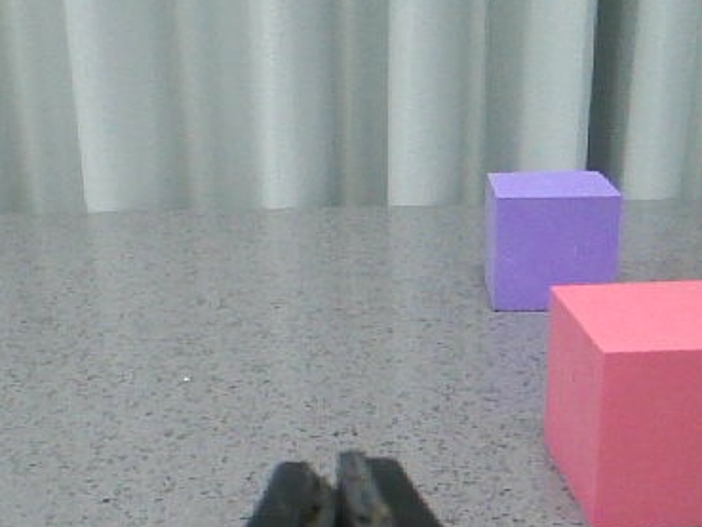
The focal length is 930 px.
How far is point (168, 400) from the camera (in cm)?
38.7
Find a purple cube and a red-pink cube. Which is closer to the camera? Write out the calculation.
Purple cube: at (552, 219), depth ≈ 46.0 cm
Red-pink cube: at (676, 379), depth ≈ 27.2 cm
Compare the depths: 27.2 < 46.0
Closer: red-pink cube
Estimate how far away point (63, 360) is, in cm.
43.2
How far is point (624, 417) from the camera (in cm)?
27.6
